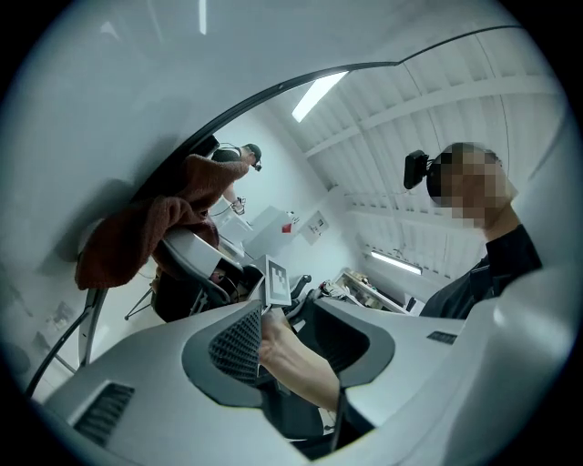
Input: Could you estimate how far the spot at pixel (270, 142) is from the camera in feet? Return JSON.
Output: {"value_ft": 7.3}
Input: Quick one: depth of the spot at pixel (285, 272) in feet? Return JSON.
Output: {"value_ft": 0.7}
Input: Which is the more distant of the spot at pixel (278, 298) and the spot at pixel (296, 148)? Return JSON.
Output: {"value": "spot at pixel (296, 148)"}
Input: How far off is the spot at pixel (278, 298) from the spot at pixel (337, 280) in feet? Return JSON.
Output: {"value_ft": 12.4}
